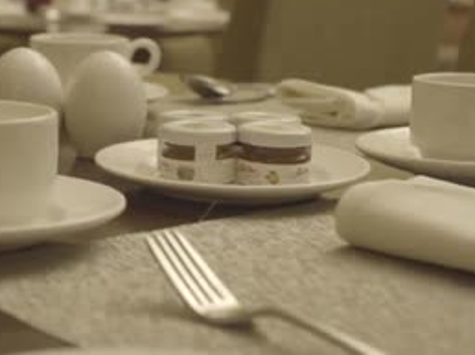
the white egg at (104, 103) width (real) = 50 mm
